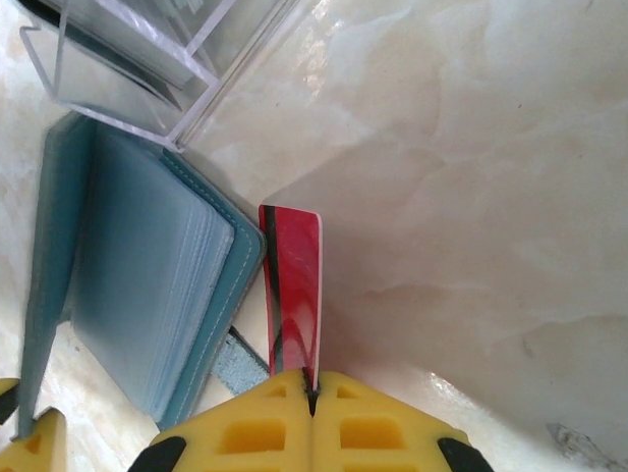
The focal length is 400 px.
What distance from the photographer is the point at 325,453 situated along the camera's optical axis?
59 mm

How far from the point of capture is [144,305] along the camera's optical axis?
14.3 cm

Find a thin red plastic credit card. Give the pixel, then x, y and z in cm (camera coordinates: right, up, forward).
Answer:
[293, 290], at (-0.5, -1.4, 10.7)

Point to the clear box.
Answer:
(139, 55)

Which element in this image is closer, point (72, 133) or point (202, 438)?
point (202, 438)

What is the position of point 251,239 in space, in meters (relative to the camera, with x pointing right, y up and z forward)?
(-0.018, -0.001, 0.119)

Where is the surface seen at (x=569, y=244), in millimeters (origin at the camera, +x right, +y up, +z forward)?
(51, -2, 80)

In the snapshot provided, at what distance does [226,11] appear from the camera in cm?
12.0

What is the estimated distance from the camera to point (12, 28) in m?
0.199

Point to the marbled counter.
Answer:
(474,198)

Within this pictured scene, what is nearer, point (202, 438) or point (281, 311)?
point (202, 438)

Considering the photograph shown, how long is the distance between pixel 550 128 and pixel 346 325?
2.71 inches

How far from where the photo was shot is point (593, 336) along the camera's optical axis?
79mm

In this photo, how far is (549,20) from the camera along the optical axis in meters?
0.076

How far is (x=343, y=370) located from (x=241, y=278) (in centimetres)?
4.1

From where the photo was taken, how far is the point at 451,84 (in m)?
0.088

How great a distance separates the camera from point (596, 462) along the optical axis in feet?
0.271

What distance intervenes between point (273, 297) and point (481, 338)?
5.8 cm

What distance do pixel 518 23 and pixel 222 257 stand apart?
94 millimetres

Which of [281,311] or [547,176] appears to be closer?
[547,176]
